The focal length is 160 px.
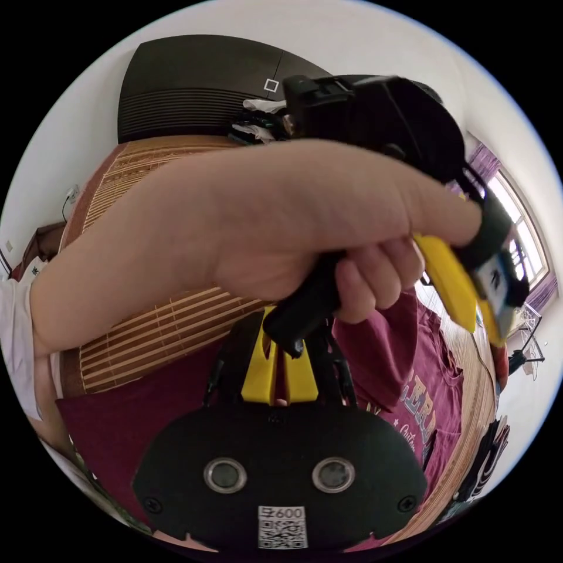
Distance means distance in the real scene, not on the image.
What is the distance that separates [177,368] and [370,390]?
10.86 inches

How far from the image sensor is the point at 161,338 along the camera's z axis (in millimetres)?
166

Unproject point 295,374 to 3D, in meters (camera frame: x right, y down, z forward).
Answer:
(0.007, 0.037, 0.067)

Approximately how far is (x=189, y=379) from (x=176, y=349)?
0.040 metres

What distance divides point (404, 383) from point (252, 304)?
12.78 inches

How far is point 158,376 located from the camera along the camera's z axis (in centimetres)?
14.2

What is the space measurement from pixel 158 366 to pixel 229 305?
12.2cm

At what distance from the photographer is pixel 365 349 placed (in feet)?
0.800

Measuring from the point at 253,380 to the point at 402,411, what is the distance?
1.088 ft

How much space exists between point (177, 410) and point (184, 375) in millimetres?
44

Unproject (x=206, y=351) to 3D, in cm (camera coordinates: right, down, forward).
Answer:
(-8.9, 7.3, 17.6)

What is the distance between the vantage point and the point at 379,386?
217 mm

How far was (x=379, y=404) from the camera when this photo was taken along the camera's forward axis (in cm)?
20.0

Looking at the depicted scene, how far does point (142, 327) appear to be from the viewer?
0.163 metres

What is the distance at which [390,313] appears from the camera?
0.305 m

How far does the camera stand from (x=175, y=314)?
186mm

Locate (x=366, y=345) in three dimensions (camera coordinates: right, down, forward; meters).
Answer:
(0.145, 0.094, 0.246)

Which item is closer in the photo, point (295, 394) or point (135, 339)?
point (295, 394)

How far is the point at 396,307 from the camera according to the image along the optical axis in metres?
0.307
